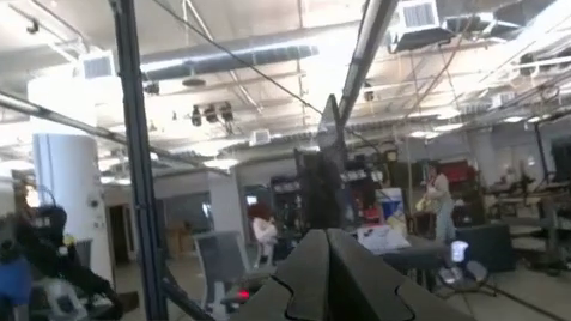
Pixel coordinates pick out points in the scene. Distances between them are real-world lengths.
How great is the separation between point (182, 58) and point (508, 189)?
157.19 inches

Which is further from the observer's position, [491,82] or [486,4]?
[491,82]

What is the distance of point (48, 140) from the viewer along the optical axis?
3757 mm

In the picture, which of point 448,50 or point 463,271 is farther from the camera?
point 448,50

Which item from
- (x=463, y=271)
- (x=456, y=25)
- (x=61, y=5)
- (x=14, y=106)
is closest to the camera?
(x=61, y=5)

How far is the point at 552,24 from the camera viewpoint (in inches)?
161.76

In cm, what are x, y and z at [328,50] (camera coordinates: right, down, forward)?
(43.5, -109.9, 396.2)

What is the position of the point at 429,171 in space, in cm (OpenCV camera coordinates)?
(173.7, 14.0, 467.7)

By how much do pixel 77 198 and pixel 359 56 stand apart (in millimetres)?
3044

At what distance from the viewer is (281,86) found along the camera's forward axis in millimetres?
4659

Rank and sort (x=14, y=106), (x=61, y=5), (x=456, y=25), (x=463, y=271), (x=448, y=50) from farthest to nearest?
(x=448, y=50)
(x=463, y=271)
(x=456, y=25)
(x=14, y=106)
(x=61, y=5)

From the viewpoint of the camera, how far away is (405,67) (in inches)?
187.21

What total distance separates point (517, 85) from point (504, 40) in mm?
746

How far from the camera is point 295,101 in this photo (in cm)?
470.0

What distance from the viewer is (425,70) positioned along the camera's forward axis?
4765 mm

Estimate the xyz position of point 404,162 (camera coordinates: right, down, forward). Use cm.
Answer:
(143.9, 2.5, 470.9)

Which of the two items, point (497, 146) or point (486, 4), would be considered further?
point (497, 146)

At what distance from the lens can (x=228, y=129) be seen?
4636mm

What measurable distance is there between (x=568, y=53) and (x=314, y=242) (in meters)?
5.702

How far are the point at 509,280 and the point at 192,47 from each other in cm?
405.8

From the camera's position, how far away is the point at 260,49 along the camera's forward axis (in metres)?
3.911

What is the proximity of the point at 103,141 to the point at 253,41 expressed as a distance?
204.7 centimetres

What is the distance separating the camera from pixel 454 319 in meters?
0.057
